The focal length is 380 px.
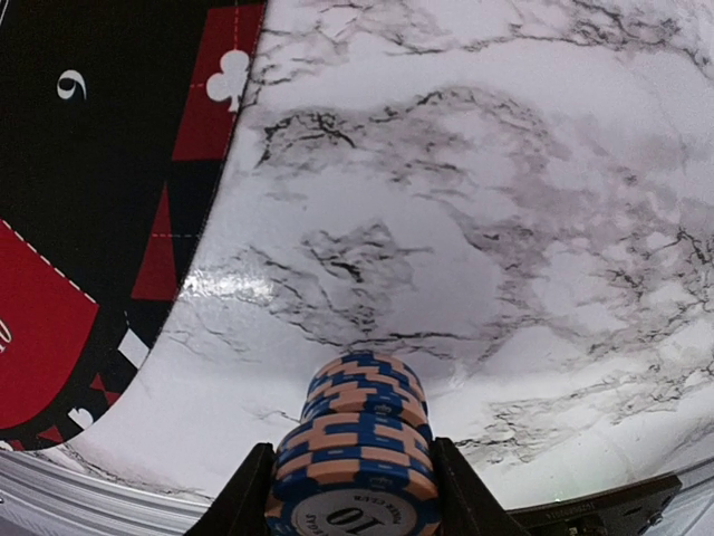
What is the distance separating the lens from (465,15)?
0.086 m

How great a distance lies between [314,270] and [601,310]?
3.99 inches

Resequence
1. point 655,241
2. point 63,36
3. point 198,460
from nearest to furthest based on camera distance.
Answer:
point 63,36 < point 655,241 < point 198,460

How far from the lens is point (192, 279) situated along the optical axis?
11.2 cm

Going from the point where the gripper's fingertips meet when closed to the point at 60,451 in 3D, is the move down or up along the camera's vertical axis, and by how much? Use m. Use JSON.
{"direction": "down", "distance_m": 0.046}

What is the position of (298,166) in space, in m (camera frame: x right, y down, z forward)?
(-0.013, -0.026, 0.101)

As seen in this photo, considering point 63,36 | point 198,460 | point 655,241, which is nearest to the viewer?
point 63,36

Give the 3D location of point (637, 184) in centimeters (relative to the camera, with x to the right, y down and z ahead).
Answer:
(9.6, -2.7, 10.0)

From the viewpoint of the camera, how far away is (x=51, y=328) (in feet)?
0.384

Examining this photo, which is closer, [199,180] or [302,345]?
[199,180]

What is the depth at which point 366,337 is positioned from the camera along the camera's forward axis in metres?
0.119

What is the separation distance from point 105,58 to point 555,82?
13.1 centimetres

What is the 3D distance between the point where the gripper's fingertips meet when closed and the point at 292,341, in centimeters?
4.2

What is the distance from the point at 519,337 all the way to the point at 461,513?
0.231 feet

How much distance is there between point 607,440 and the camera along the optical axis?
0.140 m

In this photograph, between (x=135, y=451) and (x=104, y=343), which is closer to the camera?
(x=104, y=343)

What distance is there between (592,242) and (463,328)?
0.052m

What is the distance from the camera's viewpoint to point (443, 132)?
97mm

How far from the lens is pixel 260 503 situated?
0.240ft

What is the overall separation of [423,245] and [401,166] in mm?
23

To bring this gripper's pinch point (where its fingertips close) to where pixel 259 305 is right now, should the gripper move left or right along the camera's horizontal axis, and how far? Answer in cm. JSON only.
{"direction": "left", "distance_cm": 2.8}

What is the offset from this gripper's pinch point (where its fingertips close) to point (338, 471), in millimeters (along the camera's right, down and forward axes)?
(-3, -13, -27)

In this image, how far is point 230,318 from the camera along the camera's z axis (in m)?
0.116

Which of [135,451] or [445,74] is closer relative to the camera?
[445,74]

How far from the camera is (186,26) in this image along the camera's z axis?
84 mm

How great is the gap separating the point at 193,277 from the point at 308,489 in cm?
7.2

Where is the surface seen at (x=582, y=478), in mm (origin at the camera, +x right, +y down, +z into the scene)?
(119, 108, 149)
